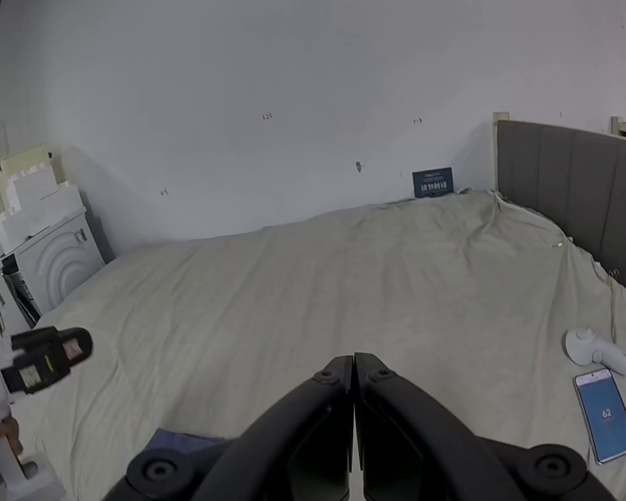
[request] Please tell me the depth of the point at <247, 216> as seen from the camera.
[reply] Close to 128.6 cm.
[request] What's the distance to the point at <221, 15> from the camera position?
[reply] The camera is 87.4 cm from the point at <221, 15>.
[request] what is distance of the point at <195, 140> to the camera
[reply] Roughly 115.8 cm from the viewpoint.
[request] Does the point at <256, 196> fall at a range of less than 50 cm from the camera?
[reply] No
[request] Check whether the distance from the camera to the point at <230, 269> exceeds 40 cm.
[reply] Yes
